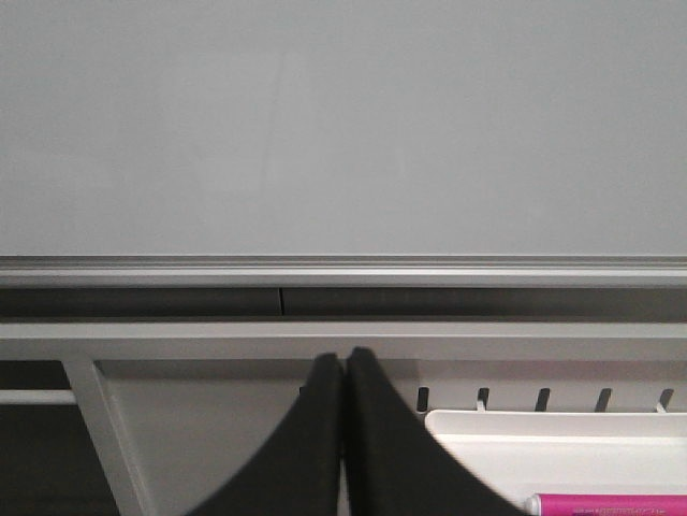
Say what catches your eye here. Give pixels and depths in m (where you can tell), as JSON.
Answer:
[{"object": "white tray", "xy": [472, 425], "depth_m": 0.363}, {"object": "pink marker", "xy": [607, 503]}, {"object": "white perforated panel", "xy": [537, 376], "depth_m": 0.353}, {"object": "whiteboard", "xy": [344, 119], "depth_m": 0.260}]

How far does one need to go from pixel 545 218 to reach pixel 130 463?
33.7 cm

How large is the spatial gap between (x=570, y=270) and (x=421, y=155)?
112mm

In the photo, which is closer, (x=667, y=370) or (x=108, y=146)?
(x=108, y=146)

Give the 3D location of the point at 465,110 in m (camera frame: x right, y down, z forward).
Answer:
(0.057, -0.067, 0.257)

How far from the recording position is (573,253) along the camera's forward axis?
0.975 ft

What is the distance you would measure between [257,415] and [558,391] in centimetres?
20.9

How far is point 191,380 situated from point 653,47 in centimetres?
32.3

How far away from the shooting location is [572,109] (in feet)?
0.838

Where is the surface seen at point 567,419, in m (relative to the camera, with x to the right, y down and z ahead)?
(0.150, 0.118, 0.363)

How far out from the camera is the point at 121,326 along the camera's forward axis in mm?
327

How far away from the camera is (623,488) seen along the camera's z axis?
326 millimetres

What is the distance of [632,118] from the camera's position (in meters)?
0.257

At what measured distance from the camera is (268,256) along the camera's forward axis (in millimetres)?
294

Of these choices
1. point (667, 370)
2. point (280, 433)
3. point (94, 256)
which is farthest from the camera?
point (667, 370)

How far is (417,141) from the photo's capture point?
26.6 cm

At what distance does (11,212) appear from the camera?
284mm

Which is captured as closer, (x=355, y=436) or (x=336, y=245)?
(x=355, y=436)
